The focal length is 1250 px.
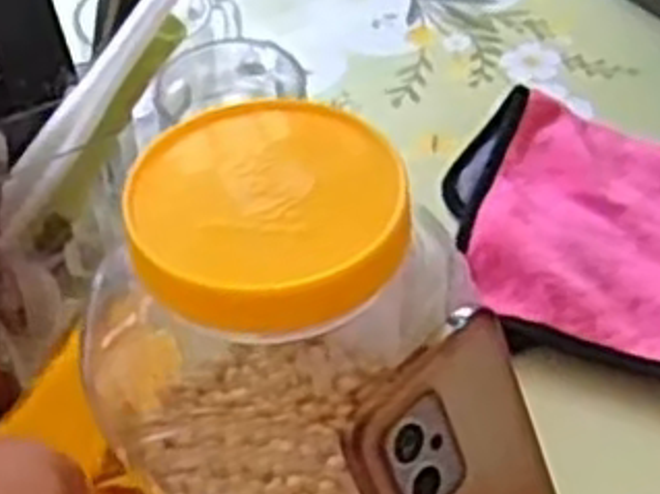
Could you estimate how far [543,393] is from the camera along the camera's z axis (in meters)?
0.58

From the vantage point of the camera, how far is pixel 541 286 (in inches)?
24.19

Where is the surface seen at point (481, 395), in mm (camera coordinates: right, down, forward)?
(52, 52, 430)

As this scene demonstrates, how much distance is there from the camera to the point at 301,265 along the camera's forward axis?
15.97 inches

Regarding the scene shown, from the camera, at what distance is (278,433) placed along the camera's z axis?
1.712 feet

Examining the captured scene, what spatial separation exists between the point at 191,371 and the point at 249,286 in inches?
6.60

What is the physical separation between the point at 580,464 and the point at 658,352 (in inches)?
2.80

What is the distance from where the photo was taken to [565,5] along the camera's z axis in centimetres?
81.2

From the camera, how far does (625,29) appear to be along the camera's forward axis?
2.581ft

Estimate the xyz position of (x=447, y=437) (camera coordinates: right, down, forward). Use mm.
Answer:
(40, 65, 421)

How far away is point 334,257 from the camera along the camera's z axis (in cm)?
40.8

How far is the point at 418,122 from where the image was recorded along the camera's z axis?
2.440 ft

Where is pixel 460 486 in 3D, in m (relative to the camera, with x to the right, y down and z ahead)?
(0.045, 0.083, 0.428)

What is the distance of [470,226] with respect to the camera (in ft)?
2.15

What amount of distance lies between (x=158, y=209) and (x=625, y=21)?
1.509ft
